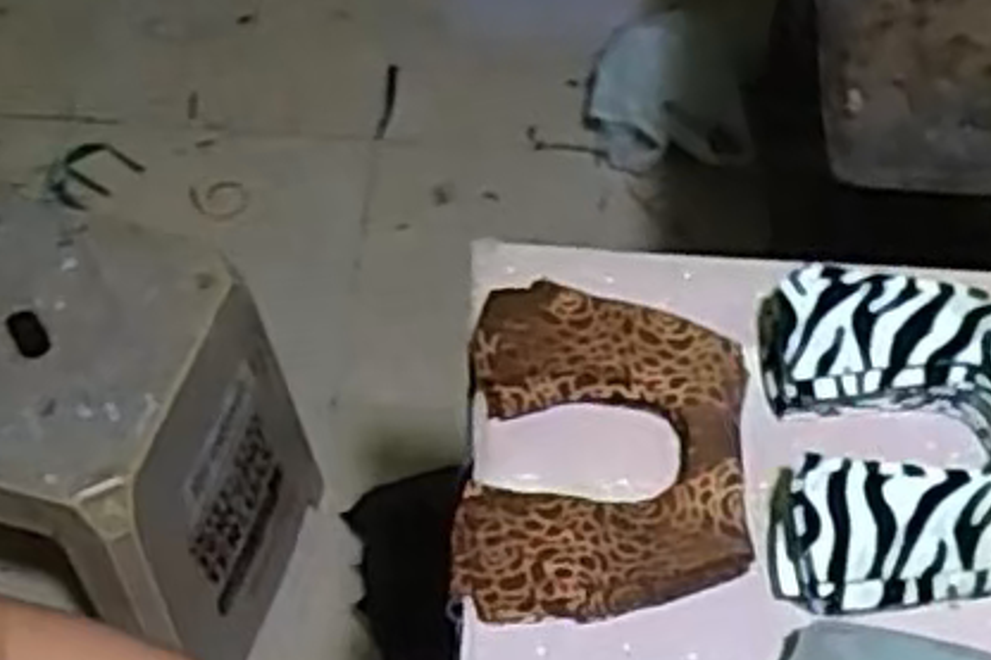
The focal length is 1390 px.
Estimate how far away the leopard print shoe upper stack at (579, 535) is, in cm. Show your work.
Edges: (583, 290), (583, 624)
True size ≈ 15.9 cm
Size in pixels = 624 − 290 = 334 px
Depth = focal length × true size / size in pixels = 1390 × 15.9 / 334 = 66.2 cm
